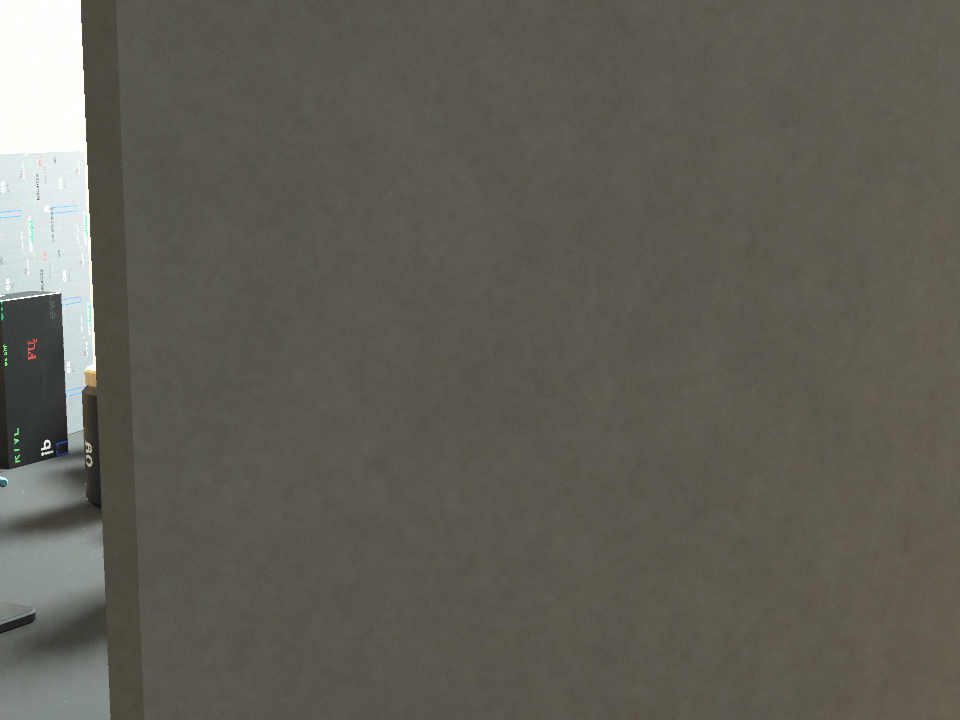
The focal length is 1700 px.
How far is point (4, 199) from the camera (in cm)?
167.8
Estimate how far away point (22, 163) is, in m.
1.702
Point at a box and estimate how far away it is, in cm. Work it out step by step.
Location: (32, 379)
Opposite edges: (33, 462), (34, 291)
Apparent size = √((34 − 33)² + (462 − 291)²) = 171 px
Real size ≈ 16.6 cm
Distance = focal length × real size / apparent size = 1700 × 16.6 / 171 = 165.0 cm
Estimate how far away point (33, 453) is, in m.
1.646
